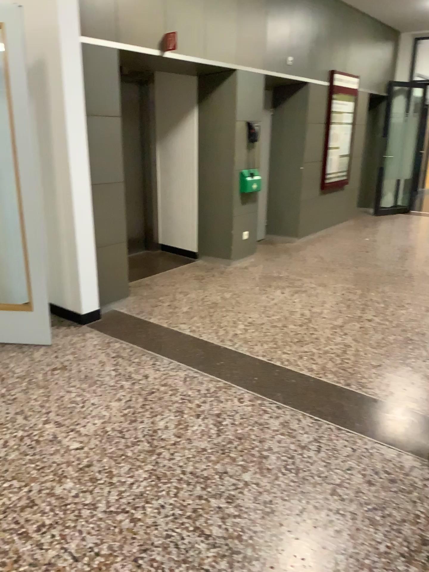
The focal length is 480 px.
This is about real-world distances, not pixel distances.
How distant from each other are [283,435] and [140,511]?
33.2 inches

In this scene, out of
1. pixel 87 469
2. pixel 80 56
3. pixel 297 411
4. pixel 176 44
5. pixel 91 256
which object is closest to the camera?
pixel 87 469

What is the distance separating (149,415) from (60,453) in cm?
51

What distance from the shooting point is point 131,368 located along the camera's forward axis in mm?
3105

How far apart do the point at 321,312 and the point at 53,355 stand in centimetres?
221

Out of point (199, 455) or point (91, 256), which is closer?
point (199, 455)

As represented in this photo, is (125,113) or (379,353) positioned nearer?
(379,353)

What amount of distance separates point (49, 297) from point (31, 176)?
104cm

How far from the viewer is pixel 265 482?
6.98ft

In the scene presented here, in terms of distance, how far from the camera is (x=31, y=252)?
369 centimetres

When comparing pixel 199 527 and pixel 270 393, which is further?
pixel 270 393

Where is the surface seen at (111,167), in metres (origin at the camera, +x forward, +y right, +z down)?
(3.69, -0.79, -0.87)

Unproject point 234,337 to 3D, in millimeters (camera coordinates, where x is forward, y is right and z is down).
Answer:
(3598, 159, 436)

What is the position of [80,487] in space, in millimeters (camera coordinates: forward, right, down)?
(2076, -581, 905)

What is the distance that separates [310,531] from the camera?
6.15 feet

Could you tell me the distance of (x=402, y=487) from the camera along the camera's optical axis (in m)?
2.10

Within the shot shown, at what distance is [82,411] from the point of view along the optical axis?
2625 mm

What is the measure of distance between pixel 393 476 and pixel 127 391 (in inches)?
59.4

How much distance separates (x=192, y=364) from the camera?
3191 mm

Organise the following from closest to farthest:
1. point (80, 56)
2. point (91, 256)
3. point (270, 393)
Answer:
point (270, 393)
point (80, 56)
point (91, 256)

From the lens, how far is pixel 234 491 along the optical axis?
6.78 feet

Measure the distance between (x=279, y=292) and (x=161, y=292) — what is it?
3.72ft

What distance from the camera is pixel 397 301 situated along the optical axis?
4422 millimetres
